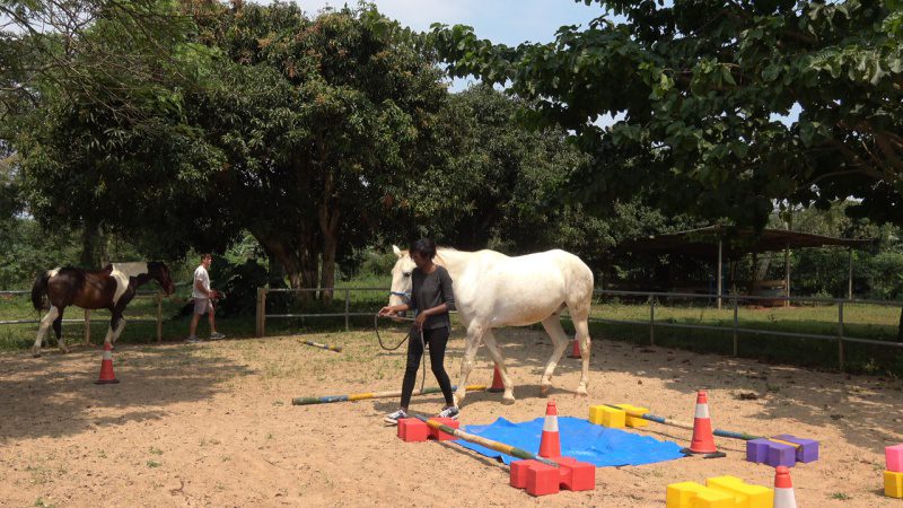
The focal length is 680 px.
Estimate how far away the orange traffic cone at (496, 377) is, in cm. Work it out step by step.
Opposite edges: (496, 365), (488, 391)
True size: about 34.0 cm
Size in pixels = sqrt((496 - 488)^2 + (391 - 365)^2) = 27 px
Depth = focal length * true size / size in pixels = 680 * 34.0 / 27 = 856.3 cm
